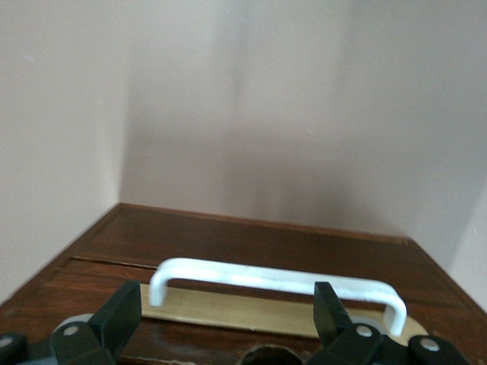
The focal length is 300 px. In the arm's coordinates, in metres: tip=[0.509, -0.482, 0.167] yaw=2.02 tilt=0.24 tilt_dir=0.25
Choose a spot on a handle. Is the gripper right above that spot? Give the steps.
Handle: pixel (192, 269)
Going straight down, the gripper lands at: (230, 277)
Error right in the image ≈ -0.023 m
Error up in the image ≈ 0.005 m
Image right, in the arm's axes = (cos(yaw), sin(yaw)) = (cos(2.02), sin(2.02)) = (-0.434, 0.901)
Image up, in the arm's axes = (-sin(yaw), cos(yaw)) = (-0.901, -0.434)
Move = error right × image right + error up × image up = -0.023 × (-0.434, 0.901) + 0.005 × (-0.901, -0.434) = (0.005, -0.023) m
Goal = tip + move = (0.509, -0.482) + (0.005, -0.023) = (0.514, -0.505) m
Length of the move = √(0.005² + (-0.023)²) = 0.024 m
Lined up (within 0.02 m)? 0.024 ≥ 0.02, so no
